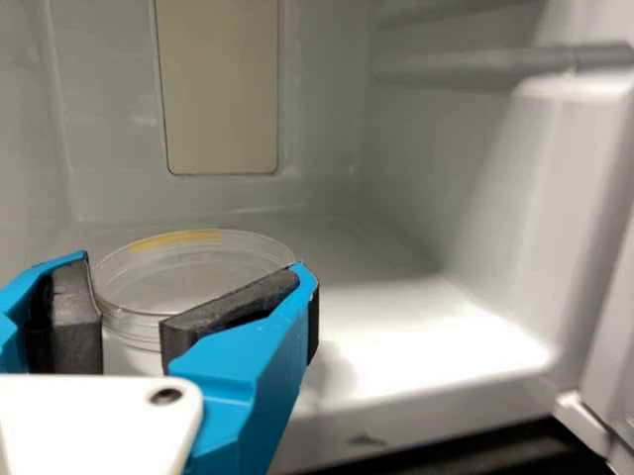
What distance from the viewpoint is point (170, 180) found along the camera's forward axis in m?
0.435

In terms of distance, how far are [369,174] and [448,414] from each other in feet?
0.910

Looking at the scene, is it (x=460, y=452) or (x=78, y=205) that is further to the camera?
(x=78, y=205)

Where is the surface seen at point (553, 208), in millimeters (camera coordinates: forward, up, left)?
(228, 14, -122)

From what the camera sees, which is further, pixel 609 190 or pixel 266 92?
pixel 266 92

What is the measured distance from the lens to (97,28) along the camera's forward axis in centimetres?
37.4

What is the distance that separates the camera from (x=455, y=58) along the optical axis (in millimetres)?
308

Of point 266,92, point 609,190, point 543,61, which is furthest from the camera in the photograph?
point 266,92

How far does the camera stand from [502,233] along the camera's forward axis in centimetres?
26.8

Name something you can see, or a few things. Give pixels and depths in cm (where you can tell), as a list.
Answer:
- petri dish (198, 258)
- open incubator (436, 341): 25.0 cm

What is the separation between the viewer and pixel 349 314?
0.278m

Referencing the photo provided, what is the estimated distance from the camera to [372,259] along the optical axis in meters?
0.362

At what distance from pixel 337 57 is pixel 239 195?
0.548 ft

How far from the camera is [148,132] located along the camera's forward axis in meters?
0.413

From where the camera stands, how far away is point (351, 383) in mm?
213

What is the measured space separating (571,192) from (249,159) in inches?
12.03

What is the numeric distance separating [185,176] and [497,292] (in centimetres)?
30.4

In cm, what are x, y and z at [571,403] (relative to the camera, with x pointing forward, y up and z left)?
(23.8, -9.0, -13.7)
